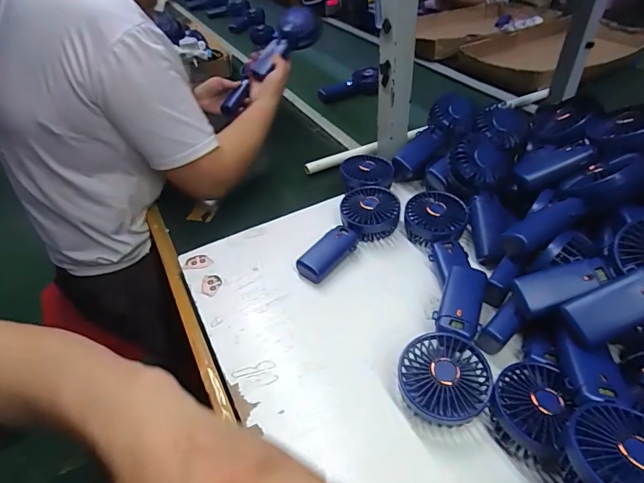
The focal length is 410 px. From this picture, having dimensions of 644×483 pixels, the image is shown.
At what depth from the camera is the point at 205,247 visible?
2.016ft

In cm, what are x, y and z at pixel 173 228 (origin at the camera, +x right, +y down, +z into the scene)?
(-27.2, -2.3, 75.4)

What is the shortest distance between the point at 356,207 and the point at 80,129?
41.9cm

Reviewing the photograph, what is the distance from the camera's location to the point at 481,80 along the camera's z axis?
3.631 ft

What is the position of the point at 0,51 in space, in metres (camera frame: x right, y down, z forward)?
(-0.443, -0.262, 0.566)

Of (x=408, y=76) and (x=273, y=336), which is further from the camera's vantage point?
(x=408, y=76)

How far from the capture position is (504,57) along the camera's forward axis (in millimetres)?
1413

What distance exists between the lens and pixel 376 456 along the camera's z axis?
386 millimetres

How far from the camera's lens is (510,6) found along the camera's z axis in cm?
167.1

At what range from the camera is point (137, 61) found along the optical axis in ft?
1.880

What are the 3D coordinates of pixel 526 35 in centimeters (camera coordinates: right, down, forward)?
(70.2, -70.7, 141.0)

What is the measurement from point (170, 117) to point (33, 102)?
0.185m

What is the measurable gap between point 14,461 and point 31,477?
6.5 centimetres

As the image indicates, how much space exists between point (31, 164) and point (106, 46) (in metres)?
0.224

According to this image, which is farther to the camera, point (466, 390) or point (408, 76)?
point (408, 76)

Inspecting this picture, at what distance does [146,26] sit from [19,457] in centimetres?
122.6

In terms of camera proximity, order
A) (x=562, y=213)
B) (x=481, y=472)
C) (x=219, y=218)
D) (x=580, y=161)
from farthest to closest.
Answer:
1. (x=219, y=218)
2. (x=580, y=161)
3. (x=562, y=213)
4. (x=481, y=472)

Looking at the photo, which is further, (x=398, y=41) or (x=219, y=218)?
(x=219, y=218)

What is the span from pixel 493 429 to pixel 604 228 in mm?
275

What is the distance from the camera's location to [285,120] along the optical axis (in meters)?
0.976

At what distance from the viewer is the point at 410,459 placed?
1.256 ft

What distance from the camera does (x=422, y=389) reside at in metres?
0.392

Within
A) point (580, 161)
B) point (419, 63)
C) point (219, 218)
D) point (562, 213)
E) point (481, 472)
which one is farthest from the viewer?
point (419, 63)
